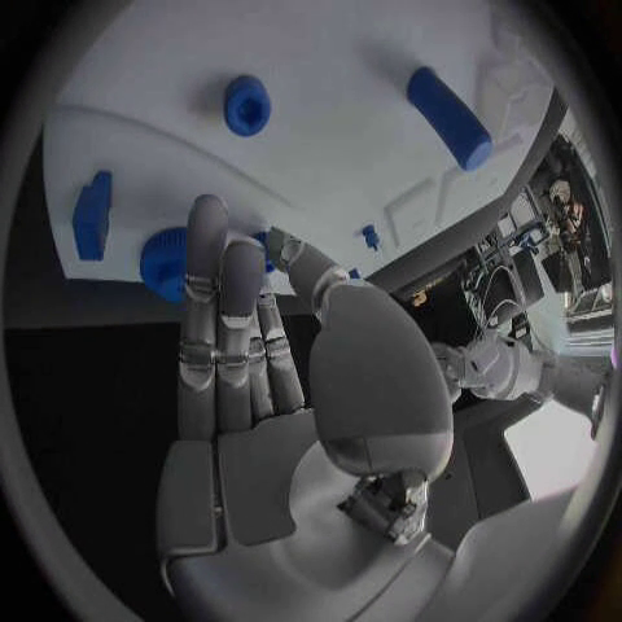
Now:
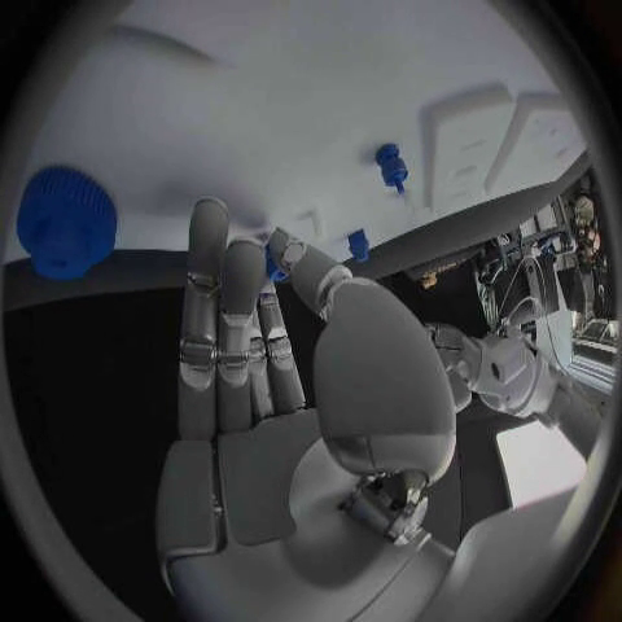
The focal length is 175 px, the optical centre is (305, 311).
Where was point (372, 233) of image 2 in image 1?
[363, 268]
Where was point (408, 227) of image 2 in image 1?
[388, 261]
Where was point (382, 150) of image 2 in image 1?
[366, 229]
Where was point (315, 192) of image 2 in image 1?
[330, 253]
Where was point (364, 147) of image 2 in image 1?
[357, 229]
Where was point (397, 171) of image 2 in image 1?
[374, 240]
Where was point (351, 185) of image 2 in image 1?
[350, 247]
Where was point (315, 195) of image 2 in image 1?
[330, 254]
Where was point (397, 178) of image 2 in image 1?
[374, 243]
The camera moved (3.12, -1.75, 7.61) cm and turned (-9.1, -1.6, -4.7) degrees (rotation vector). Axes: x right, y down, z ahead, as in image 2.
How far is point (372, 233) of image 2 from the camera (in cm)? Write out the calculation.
Same point in image 1: (363, 268)
Lens distortion: too large to triangulate
Estimated depth ≈ 18.5 cm
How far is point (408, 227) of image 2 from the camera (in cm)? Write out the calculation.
Same point in image 1: (388, 261)
Lens distortion: too large to triangulate
Estimated depth ≈ 18.4 cm
